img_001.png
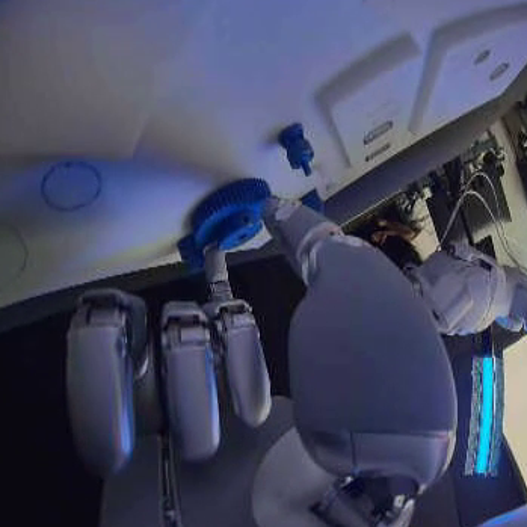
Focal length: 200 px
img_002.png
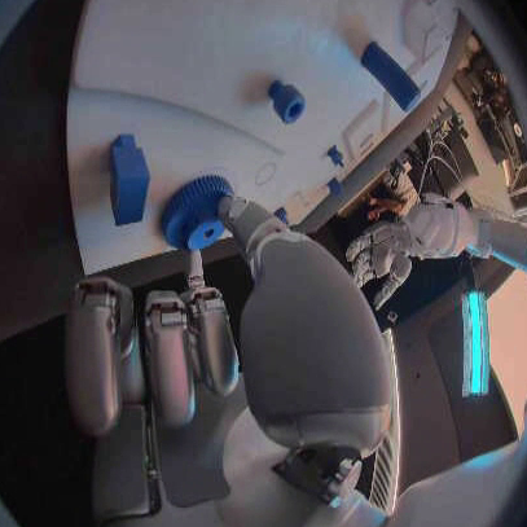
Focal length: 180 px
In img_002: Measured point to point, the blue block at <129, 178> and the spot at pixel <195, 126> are 4.4 cm apart.
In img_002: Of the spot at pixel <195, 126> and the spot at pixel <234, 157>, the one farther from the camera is the spot at pixel <234, 157>.
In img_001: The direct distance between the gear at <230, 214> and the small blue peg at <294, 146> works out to 5.6 cm.
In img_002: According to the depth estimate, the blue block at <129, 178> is 4.8 cm from the camera.
